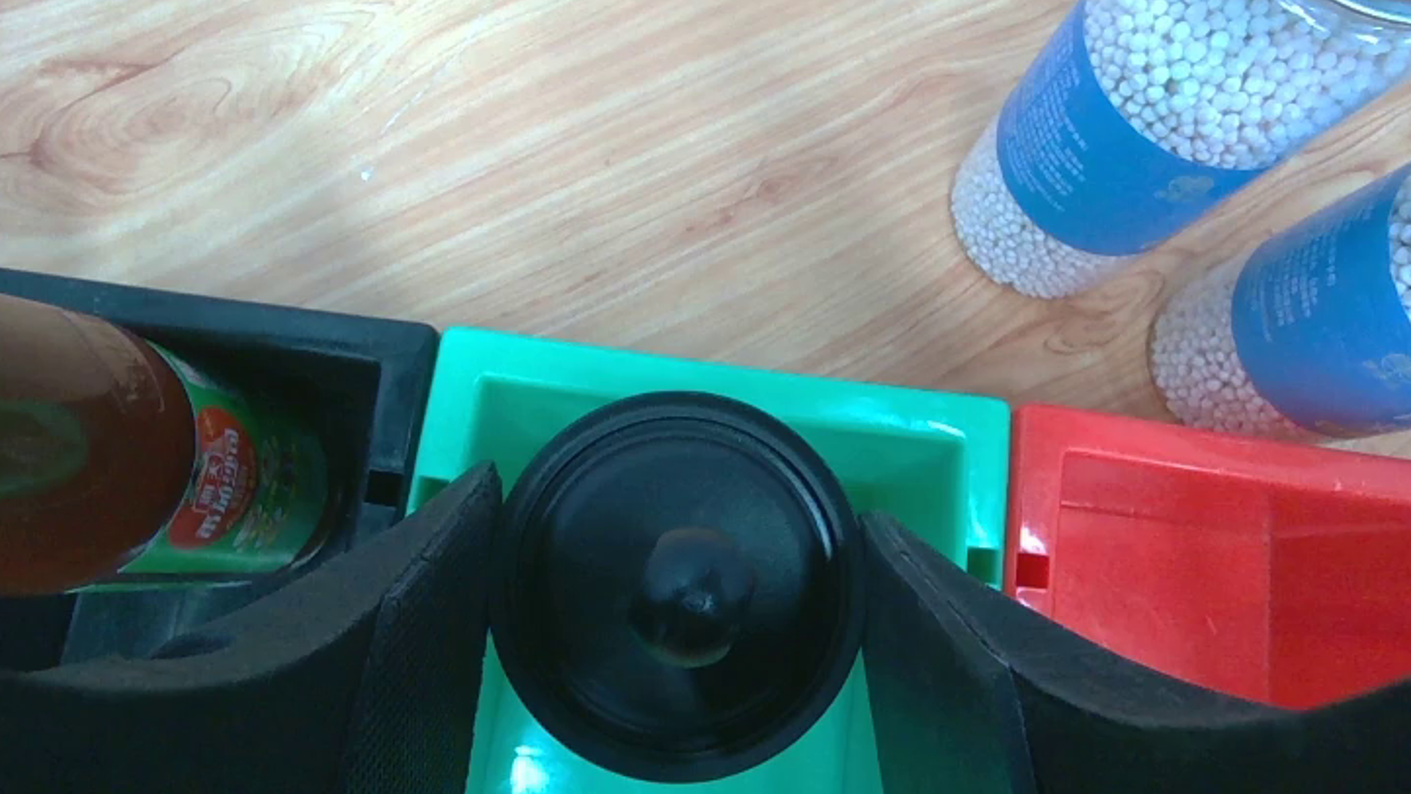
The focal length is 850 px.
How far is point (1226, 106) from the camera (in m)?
0.16
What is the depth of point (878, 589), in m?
0.12
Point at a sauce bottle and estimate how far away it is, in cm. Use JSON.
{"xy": [77, 468], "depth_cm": 13.5}
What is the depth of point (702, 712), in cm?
11.0
